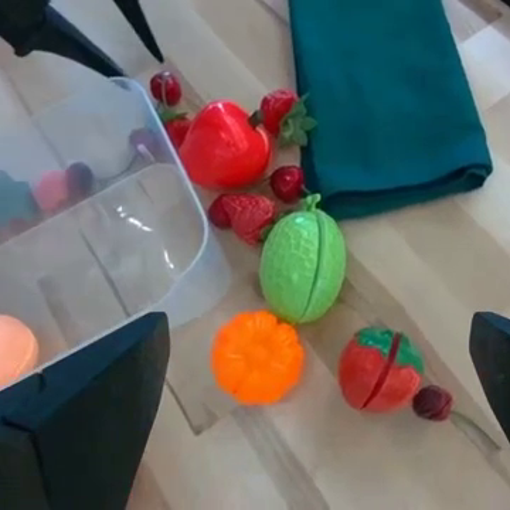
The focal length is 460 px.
> Sweeping the big red fruit located at (381, 366) closer to the lime-green fruit located at (302, 259): fingers go on which side of the big red fruit located at (381, 366), left or right, in the camera view?
right
> To slide the lime-green fruit located at (302, 259) horizontally in the image until it touches the big red fruit located at (381, 366), which way does the lime-green fruit located at (302, 259) move, right or left?
right
